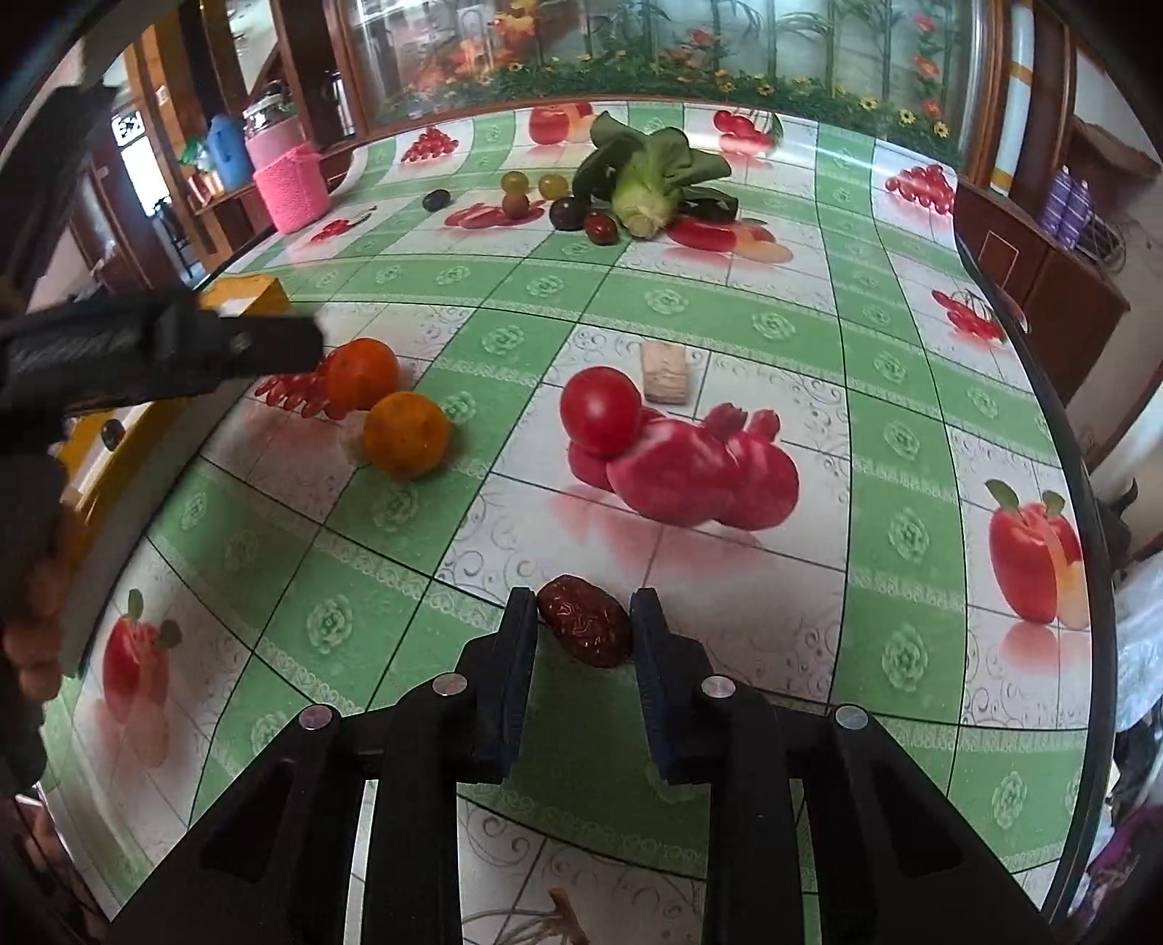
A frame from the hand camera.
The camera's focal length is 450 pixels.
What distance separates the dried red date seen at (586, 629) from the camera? I'd estimate 4.4 inches.
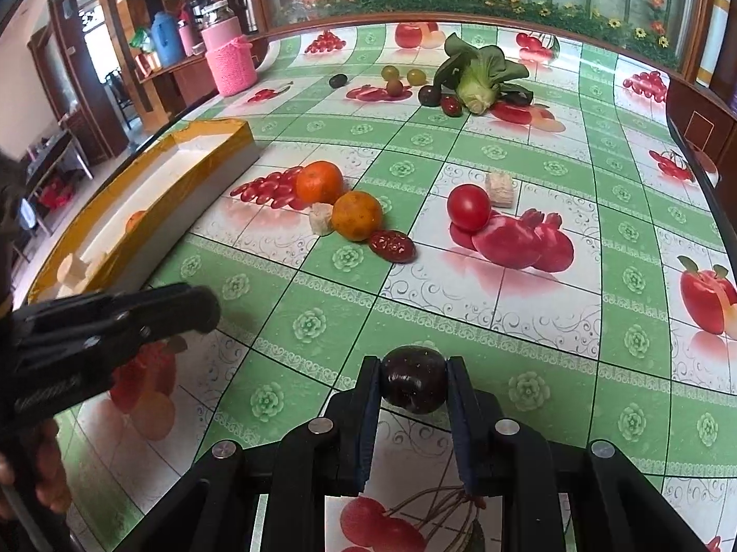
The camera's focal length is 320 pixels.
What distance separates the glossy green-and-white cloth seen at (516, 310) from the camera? I'd estimate 6.9 inches.
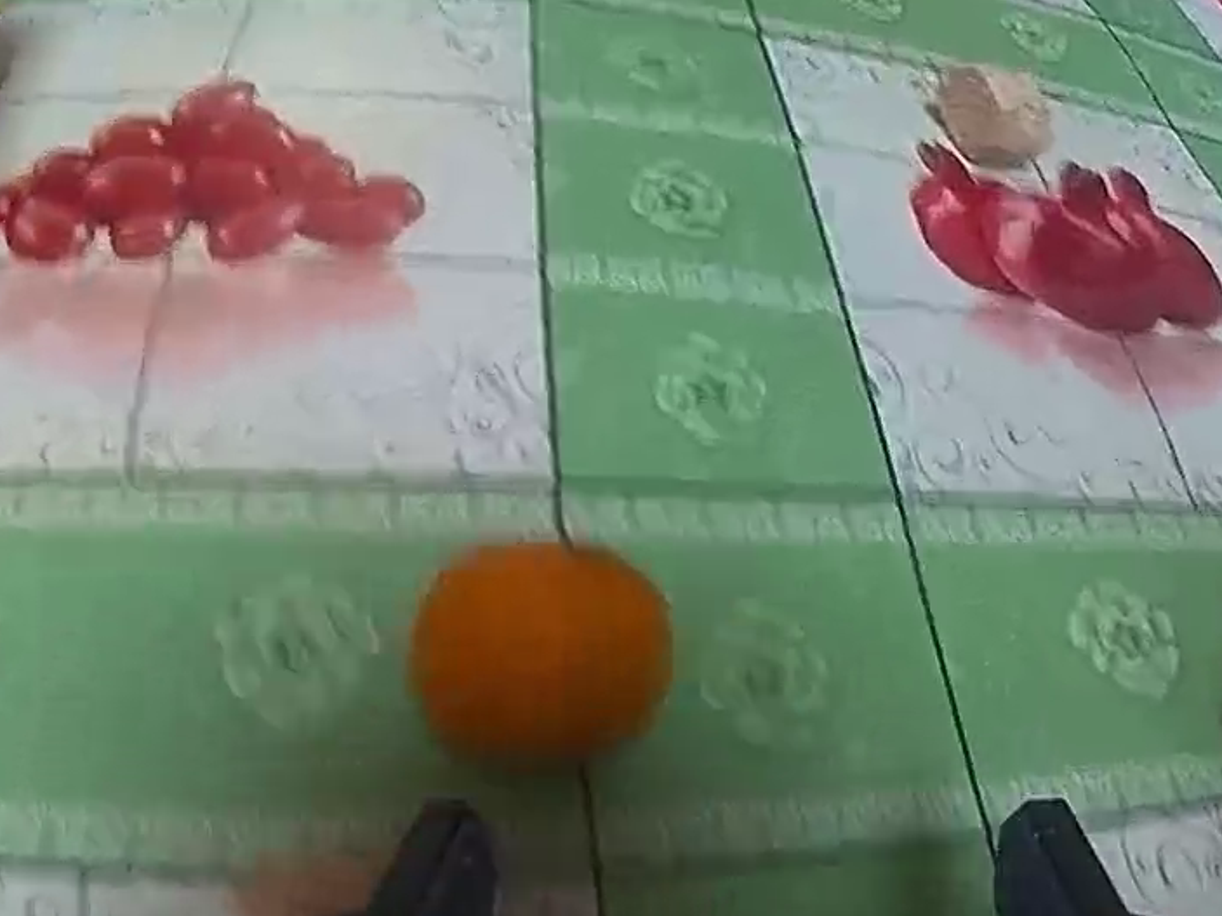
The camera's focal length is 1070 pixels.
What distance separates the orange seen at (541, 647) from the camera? I'd estimate 4.6 inches.
